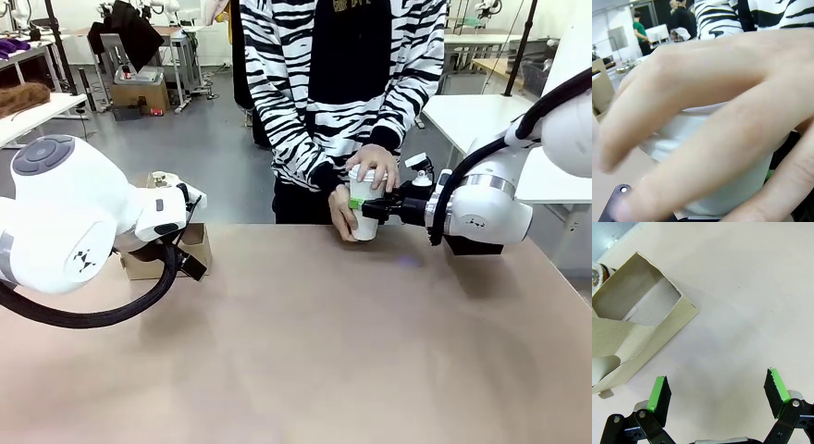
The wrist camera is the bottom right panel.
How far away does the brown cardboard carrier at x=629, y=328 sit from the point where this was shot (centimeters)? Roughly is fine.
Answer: 14 centimeters
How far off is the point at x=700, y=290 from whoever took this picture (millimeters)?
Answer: 247 millimeters
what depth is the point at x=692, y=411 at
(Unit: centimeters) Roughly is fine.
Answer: 24 centimeters
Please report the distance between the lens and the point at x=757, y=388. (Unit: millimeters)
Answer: 222 millimeters
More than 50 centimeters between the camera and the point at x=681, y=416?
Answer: no
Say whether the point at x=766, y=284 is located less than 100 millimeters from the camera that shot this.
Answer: no
